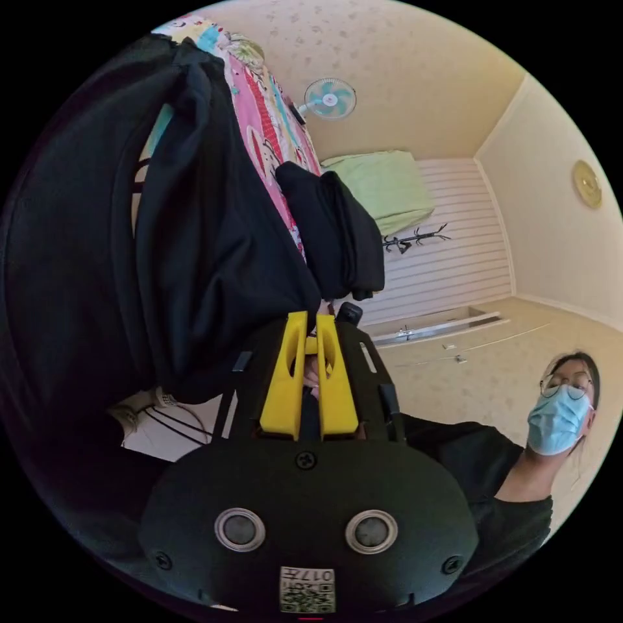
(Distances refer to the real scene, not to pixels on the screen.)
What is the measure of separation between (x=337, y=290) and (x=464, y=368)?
1.071 m

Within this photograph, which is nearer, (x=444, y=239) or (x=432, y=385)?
(x=432, y=385)

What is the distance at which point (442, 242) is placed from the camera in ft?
6.221

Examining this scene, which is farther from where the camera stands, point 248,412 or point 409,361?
point 409,361

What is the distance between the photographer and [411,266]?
6.911ft

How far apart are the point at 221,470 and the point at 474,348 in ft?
5.316

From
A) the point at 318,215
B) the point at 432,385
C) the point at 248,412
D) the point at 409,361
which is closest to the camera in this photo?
the point at 248,412

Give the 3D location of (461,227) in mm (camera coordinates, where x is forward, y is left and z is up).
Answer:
(1763, -1925, 1209)

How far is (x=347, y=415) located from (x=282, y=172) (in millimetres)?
523

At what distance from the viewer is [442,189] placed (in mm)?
1698

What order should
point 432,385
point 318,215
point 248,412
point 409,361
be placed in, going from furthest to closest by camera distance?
point 409,361
point 432,385
point 318,215
point 248,412

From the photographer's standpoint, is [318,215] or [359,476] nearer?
[359,476]

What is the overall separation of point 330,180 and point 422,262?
2.159 m

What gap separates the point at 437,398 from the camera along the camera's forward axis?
770mm

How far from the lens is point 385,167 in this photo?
1.584 meters

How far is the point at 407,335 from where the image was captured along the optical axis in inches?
66.47

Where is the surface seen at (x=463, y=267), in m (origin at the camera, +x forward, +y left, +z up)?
(1.880, -1.962, 0.691)

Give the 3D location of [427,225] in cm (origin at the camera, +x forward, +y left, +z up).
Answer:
(189.1, -144.5, 119.6)

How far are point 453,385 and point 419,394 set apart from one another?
0.213 metres

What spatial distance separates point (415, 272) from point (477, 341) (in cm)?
125.8

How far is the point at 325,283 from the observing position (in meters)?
0.448

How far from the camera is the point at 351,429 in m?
0.061

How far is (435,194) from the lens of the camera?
175.5 centimetres
